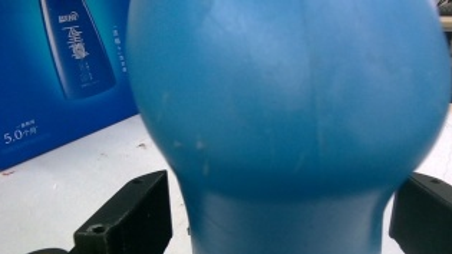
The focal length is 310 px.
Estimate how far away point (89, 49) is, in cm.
36.0
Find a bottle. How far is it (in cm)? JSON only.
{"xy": [82, 63], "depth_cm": 35.8}
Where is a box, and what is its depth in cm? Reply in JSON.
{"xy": [40, 91], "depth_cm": 33.3}
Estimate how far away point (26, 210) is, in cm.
26.8
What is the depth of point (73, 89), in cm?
35.9
